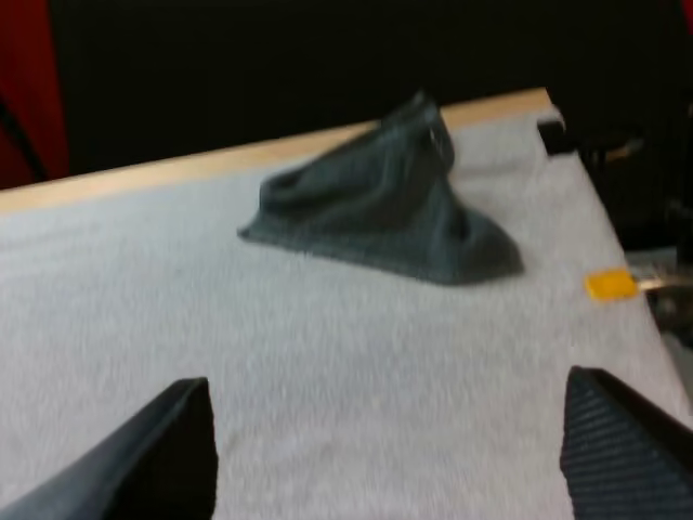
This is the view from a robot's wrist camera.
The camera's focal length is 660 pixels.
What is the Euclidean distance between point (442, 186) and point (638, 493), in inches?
Straight line: 20.7 in.

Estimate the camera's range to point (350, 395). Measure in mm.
Estimated at 495 mm.

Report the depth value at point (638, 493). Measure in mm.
89 mm, roughly.

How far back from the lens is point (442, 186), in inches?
The camera is 23.8 in from point (442, 186).

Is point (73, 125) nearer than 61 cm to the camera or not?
no

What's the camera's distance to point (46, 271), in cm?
Around 67.0 cm.

